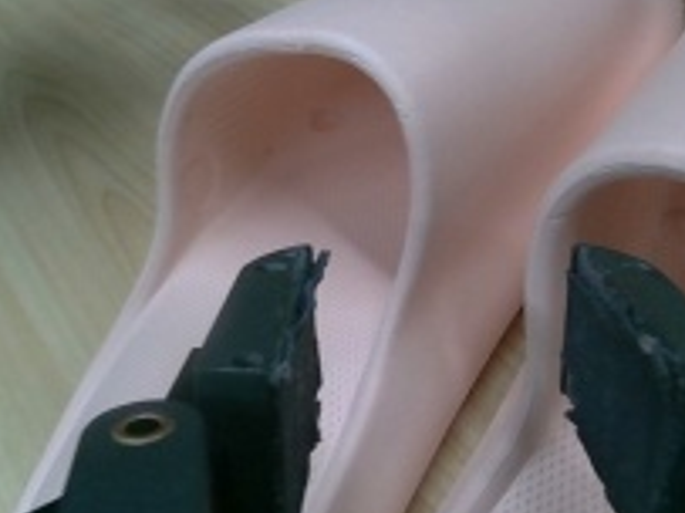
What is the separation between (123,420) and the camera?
0.072 meters

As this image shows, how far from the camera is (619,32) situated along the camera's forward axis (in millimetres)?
183

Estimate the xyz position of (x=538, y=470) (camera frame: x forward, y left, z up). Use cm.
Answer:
(16.8, -4.6, -5.0)

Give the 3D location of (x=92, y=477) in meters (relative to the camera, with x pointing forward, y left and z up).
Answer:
(0.064, 0.021, -0.019)

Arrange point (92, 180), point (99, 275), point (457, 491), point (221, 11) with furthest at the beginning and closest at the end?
point (221, 11)
point (92, 180)
point (99, 275)
point (457, 491)

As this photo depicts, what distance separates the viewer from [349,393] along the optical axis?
19.0 centimetres

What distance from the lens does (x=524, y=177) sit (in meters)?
0.172

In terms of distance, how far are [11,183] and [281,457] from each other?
264 millimetres

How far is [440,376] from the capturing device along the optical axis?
0.559 feet

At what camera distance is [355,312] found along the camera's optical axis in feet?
0.673

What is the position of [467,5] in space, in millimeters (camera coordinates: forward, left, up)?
(166, -29, 57)

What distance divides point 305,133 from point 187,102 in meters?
0.044

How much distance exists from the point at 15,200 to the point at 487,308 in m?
0.205

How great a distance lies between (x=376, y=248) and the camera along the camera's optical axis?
0.212m

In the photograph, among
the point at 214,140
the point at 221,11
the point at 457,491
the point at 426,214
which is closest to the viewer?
the point at 426,214

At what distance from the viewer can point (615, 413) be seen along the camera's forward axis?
0.083 meters

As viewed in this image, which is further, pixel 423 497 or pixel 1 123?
pixel 1 123

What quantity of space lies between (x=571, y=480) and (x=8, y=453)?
16.7cm

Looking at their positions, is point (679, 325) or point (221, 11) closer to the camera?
point (679, 325)

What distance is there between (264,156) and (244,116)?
0.017 metres

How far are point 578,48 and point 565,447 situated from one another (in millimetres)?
95

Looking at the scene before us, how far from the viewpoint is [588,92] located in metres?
0.180

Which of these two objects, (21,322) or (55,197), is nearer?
(21,322)
